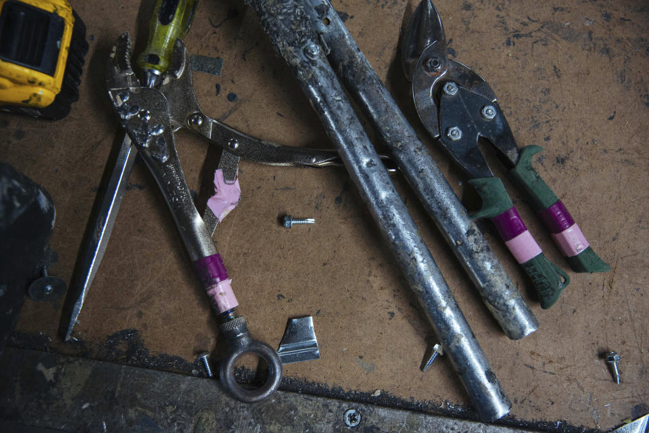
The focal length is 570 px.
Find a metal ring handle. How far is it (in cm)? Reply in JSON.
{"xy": [262, 354], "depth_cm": 41.7}
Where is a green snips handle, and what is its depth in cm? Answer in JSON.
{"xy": [520, 239], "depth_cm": 42.4}
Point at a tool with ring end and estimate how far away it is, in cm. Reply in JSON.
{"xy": [184, 214], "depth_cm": 42.3}
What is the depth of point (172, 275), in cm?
44.7
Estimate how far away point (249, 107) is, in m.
0.467
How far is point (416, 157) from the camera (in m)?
0.427
